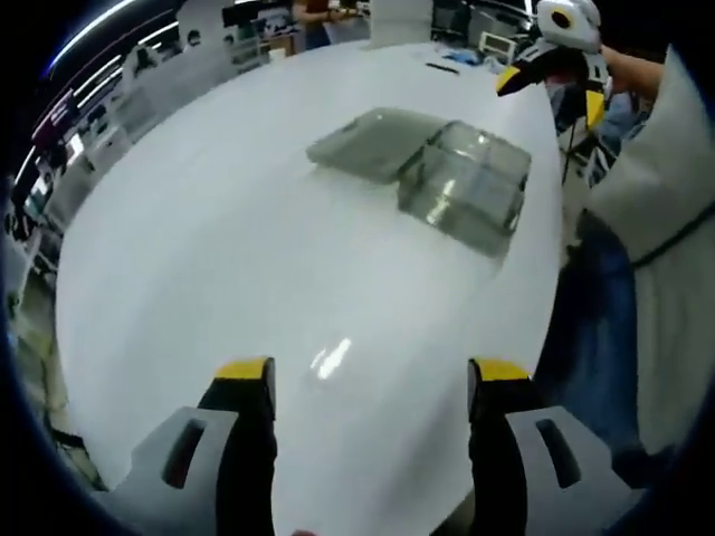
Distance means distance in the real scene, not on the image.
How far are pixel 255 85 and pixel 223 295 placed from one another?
2.332ft

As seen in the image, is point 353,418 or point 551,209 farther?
point 551,209

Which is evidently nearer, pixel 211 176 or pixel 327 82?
pixel 211 176

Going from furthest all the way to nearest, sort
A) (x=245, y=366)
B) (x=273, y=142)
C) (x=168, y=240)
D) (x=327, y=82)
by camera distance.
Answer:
(x=327, y=82) → (x=273, y=142) → (x=168, y=240) → (x=245, y=366)

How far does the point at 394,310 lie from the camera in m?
0.19

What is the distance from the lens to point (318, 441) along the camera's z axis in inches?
5.27

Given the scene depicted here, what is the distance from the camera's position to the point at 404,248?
0.709ft

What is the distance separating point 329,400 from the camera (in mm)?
151

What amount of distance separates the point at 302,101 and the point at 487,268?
1.546ft

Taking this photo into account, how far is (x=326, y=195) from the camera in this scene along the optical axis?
252 mm

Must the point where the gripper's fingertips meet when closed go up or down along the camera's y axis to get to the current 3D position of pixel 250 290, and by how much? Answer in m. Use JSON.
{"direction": "up", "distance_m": 0.022}

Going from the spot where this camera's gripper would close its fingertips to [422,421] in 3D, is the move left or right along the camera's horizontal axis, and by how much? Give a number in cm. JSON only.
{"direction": "right", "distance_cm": 4.2}

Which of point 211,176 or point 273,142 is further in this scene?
point 273,142

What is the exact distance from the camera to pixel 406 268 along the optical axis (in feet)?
0.68

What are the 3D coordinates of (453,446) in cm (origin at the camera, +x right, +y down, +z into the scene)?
(6.3, 14.0, 12.8)

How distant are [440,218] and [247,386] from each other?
19.7cm

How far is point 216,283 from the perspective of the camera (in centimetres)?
19.9

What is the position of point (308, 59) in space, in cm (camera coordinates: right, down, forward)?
(-24.1, -81.4, 68.6)

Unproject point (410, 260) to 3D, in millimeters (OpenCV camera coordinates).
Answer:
(38, 1, 210)

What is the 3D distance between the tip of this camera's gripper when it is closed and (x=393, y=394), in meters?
0.06

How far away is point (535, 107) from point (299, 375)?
0.84 metres

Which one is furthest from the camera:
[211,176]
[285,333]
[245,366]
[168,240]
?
[211,176]

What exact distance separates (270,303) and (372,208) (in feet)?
0.45

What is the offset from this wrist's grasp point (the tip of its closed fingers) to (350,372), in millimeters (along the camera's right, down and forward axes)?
(-11, 33, 38)

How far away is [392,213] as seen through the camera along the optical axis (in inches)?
9.34

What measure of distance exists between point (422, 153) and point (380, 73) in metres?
0.50

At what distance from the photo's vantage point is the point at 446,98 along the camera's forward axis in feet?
1.35
